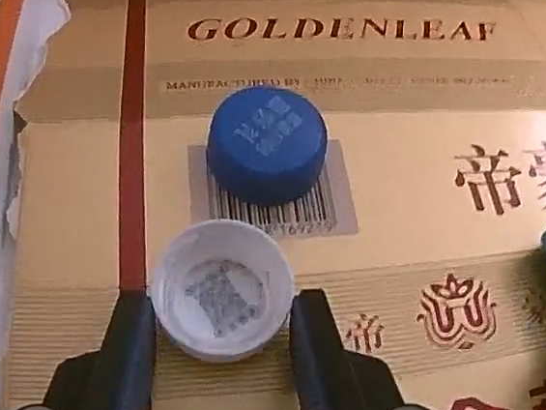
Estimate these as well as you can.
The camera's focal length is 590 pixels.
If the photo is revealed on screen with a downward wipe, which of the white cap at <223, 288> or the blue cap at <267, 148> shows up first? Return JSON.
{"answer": "the blue cap"}
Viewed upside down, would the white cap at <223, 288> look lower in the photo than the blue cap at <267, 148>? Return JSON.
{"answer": "no"}
